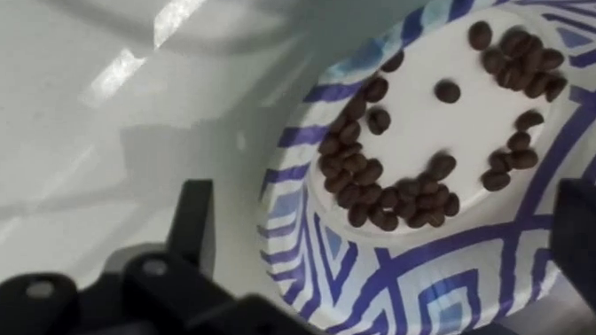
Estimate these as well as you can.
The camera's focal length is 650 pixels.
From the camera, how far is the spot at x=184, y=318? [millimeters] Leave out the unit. 99
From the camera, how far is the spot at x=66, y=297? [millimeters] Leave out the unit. 108
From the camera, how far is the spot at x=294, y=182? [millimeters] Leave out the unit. 188
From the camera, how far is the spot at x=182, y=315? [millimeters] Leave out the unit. 101
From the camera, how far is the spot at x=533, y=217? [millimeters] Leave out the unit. 267
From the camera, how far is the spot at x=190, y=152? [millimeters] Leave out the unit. 218
